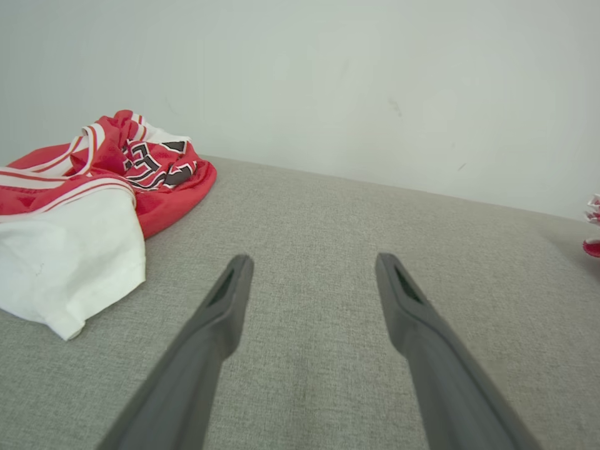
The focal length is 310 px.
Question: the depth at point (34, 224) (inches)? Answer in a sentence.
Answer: It's 7.6 inches away.

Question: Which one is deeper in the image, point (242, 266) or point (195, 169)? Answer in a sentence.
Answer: Point (195, 169) is the more distant one.

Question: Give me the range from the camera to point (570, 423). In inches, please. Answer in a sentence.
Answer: The depth is 7.0 inches.

